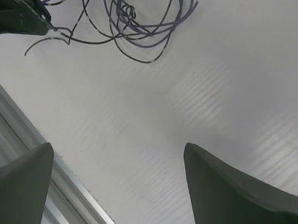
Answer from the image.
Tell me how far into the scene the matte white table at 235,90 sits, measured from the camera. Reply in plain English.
The picture puts the matte white table at 235,90 at a depth of 24.2 centimetres.

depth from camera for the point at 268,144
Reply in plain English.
The point at 268,144 has a depth from the camera of 23.5 centimetres.

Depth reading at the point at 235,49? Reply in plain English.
From the viewpoint of this photo, the point at 235,49 is 24.2 centimetres away.

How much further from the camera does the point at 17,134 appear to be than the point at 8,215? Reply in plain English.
Relative to the camera, the point at 17,134 is deeper than the point at 8,215 by 21.2 centimetres.

